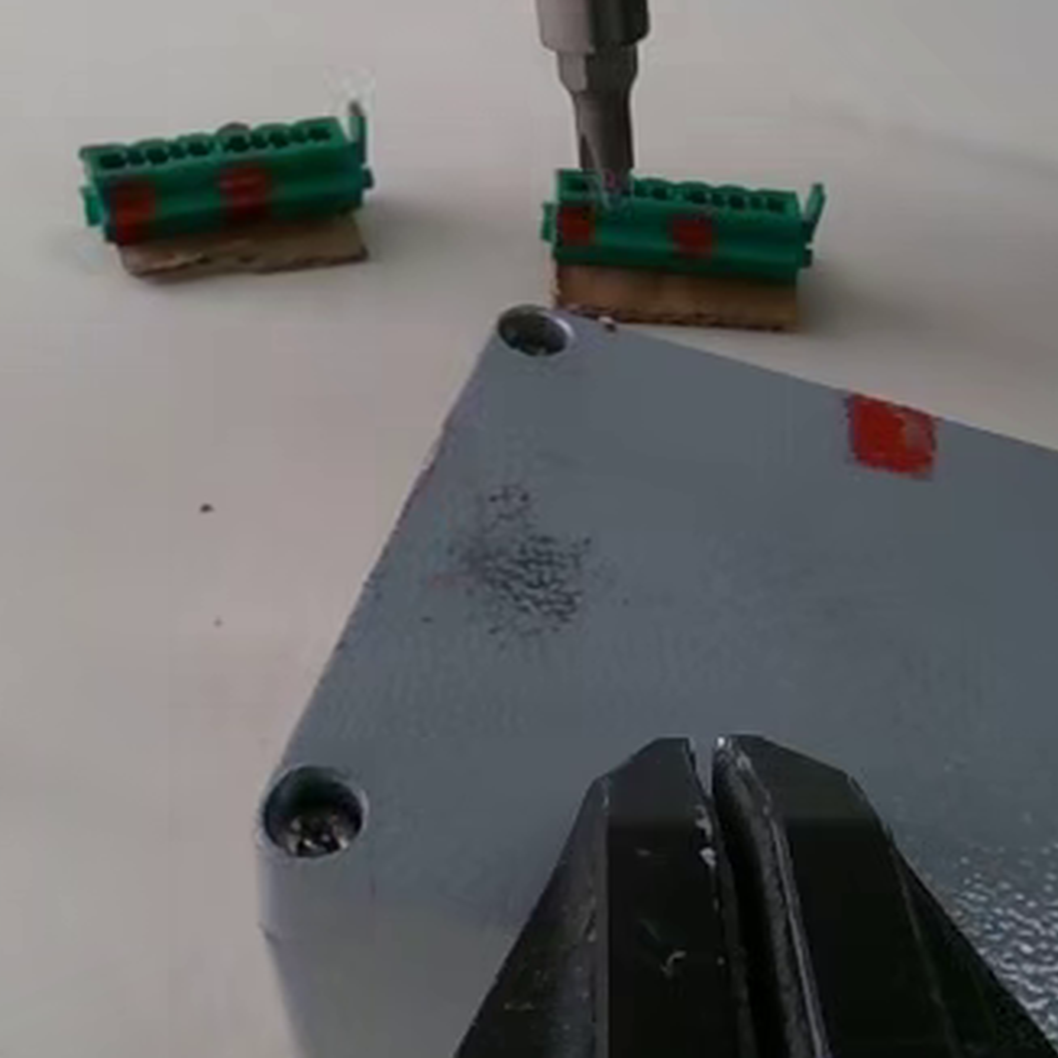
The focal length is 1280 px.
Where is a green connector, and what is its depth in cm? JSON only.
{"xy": [176, 186], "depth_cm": 21.5}
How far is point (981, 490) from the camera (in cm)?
13.8
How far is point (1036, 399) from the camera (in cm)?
23.4
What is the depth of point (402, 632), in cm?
11.2
